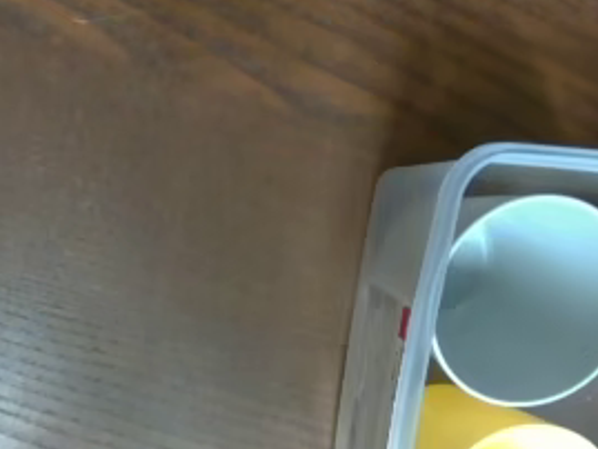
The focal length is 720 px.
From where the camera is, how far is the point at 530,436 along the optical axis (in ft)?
0.917

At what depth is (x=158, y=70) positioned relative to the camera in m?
0.311

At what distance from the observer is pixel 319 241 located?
13.29 inches

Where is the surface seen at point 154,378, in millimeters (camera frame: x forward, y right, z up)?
(325, -67, -72)

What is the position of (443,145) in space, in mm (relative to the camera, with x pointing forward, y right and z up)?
(347, 64, 35)

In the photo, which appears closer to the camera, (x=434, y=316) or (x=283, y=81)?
(x=434, y=316)

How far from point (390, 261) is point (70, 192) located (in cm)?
14.1

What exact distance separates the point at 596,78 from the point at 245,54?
16.5cm

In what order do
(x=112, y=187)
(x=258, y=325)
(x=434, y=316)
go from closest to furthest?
1. (x=434, y=316)
2. (x=112, y=187)
3. (x=258, y=325)

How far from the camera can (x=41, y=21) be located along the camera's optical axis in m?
0.296

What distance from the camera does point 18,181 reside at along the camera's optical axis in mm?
300

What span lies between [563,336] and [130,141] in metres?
0.193

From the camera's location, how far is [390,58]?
33.6cm

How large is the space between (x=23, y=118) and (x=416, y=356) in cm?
18.7

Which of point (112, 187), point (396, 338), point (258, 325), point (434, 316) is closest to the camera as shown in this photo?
point (434, 316)

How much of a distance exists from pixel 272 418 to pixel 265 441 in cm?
1.2

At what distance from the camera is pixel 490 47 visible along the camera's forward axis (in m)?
0.347

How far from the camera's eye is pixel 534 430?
27.9 centimetres

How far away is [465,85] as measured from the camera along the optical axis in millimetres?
347

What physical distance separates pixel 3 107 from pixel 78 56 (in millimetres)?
39

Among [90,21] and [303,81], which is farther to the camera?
[303,81]

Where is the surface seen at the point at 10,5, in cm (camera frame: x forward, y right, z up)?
(29.2, -12.0, 9.1)
